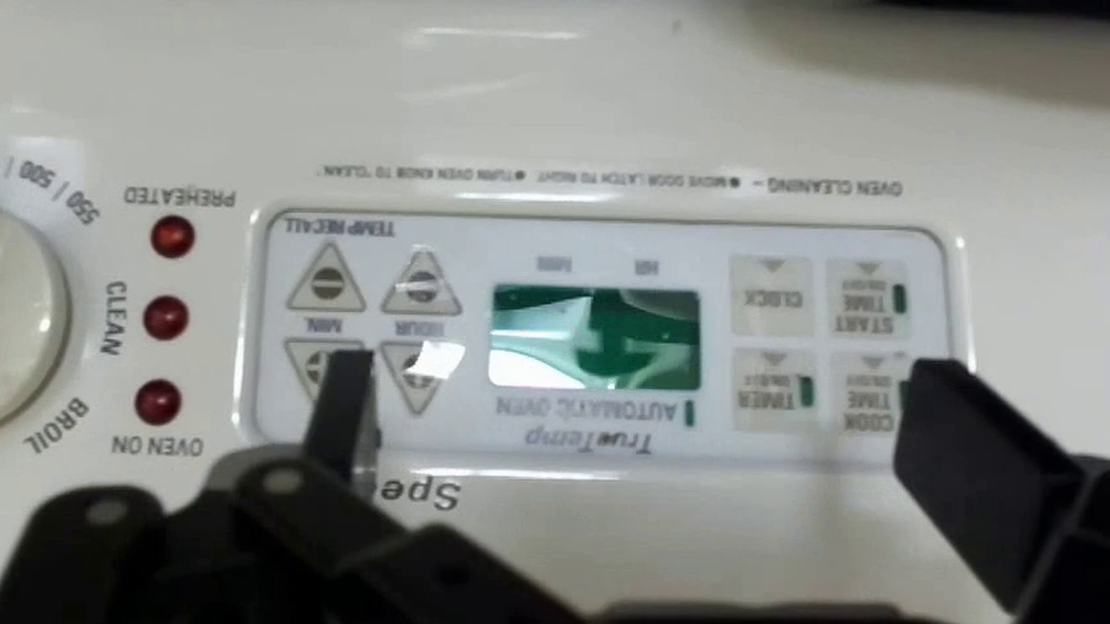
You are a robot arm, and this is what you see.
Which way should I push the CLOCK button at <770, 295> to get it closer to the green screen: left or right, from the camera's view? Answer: Left
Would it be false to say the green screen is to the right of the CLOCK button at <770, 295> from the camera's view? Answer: Yes
